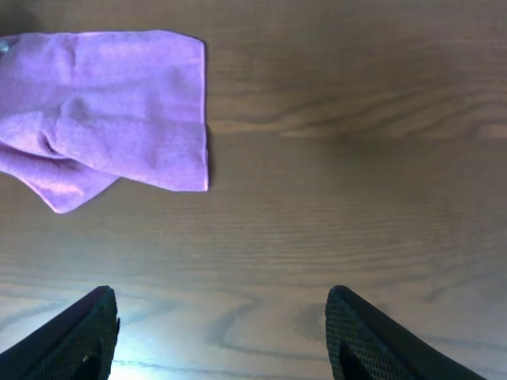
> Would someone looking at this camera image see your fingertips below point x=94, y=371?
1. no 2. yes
1. no
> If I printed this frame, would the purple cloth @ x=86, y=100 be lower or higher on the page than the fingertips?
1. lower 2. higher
2. higher
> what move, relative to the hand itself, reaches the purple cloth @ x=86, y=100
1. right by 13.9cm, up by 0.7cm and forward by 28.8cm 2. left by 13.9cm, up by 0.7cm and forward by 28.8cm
2. left by 13.9cm, up by 0.7cm and forward by 28.8cm
